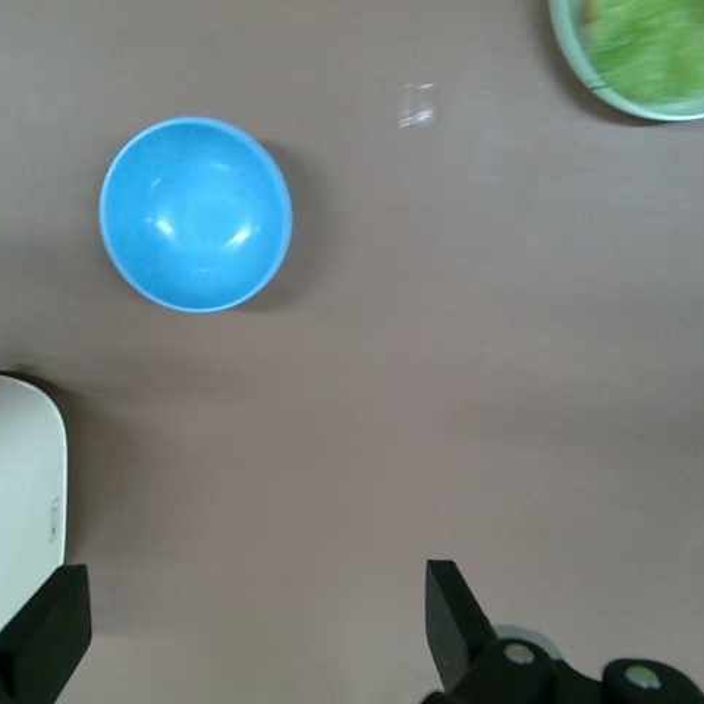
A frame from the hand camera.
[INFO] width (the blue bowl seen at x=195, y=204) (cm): 14
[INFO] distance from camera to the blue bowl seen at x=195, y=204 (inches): 18
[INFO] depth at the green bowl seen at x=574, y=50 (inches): 16
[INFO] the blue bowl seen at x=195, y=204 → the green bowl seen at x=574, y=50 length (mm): 294
